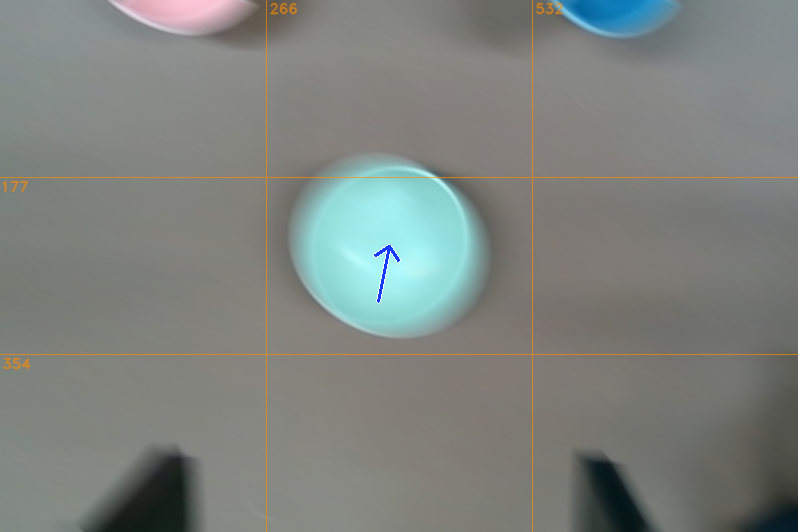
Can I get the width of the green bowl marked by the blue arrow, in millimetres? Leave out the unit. 138
